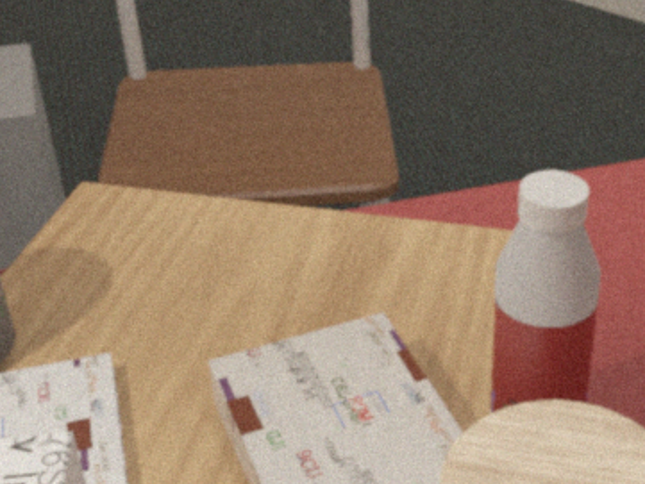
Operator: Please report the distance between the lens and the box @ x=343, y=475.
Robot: approximately 501 millimetres
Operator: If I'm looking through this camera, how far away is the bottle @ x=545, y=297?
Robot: approximately 482 millimetres
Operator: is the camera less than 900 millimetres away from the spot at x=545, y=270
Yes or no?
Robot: yes
